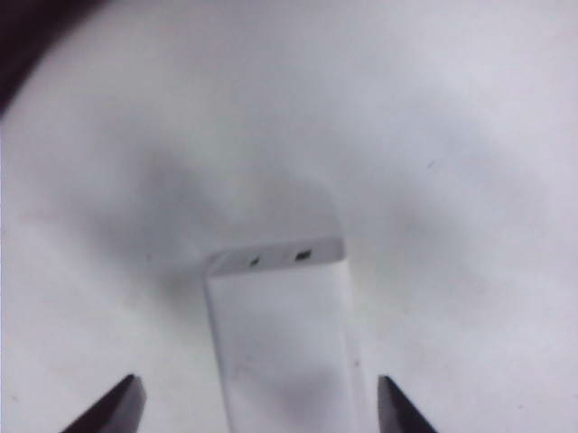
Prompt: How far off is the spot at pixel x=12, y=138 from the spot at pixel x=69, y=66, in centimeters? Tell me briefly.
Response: It comes to 3.4 cm.

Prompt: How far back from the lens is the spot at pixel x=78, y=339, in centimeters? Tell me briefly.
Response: Roughly 15.7 cm from the viewpoint.

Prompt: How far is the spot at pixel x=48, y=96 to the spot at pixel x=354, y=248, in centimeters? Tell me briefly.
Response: Best guess: 11.7 cm.

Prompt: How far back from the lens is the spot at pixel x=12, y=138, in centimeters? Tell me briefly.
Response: 14.5 cm, roughly.

